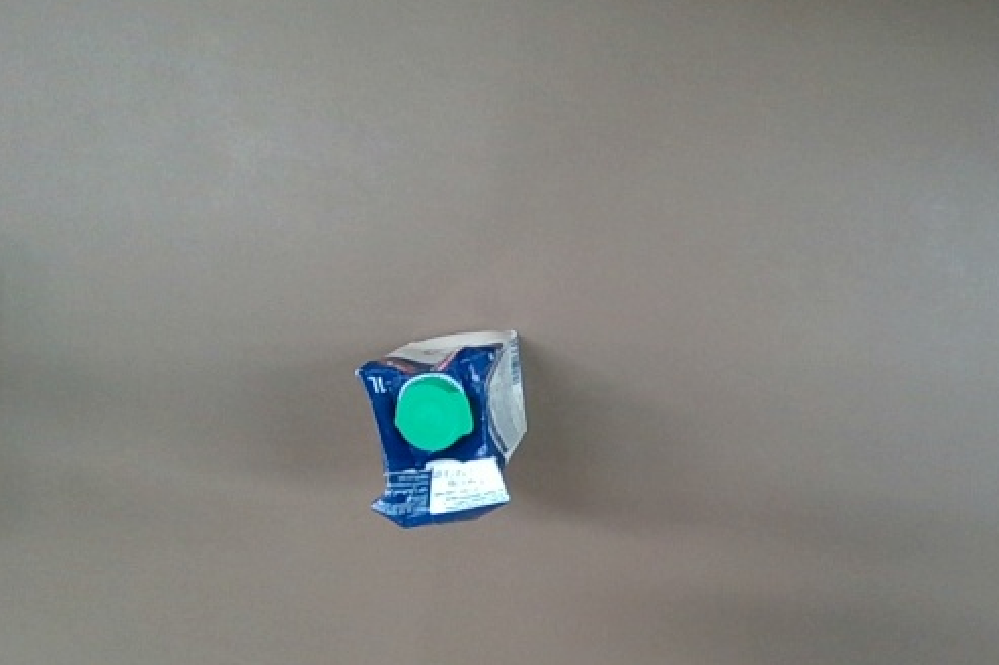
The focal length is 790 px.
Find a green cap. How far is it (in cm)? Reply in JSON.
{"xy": [432, 418], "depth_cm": 34.6}
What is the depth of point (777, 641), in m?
0.573
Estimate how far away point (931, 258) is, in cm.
51.9
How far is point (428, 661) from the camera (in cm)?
58.1
